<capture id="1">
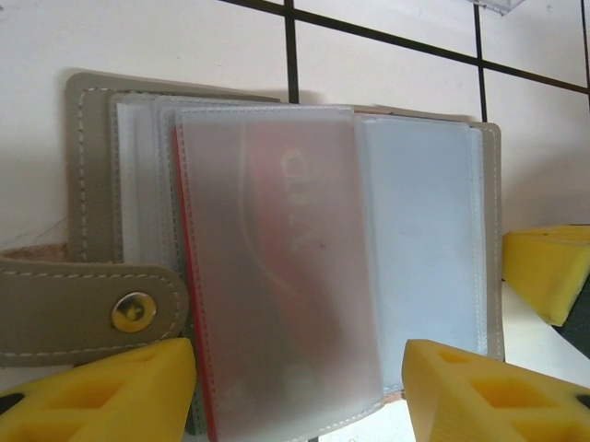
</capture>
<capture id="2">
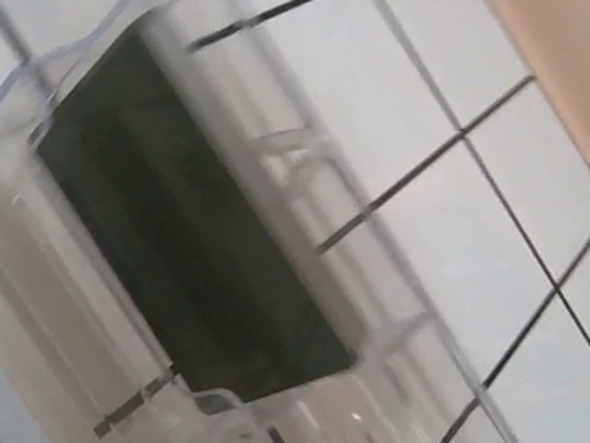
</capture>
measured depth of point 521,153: 15.7 inches.
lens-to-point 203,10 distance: 11.3 inches.
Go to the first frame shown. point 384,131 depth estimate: 5.0 inches.
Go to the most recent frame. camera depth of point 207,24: 11.2 inches.
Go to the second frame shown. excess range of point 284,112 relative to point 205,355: 5.4 inches.
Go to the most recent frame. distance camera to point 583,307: 15.3 inches.
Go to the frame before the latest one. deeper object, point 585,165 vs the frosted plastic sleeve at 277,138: Point 585,165.
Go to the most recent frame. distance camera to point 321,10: 13.1 inches.
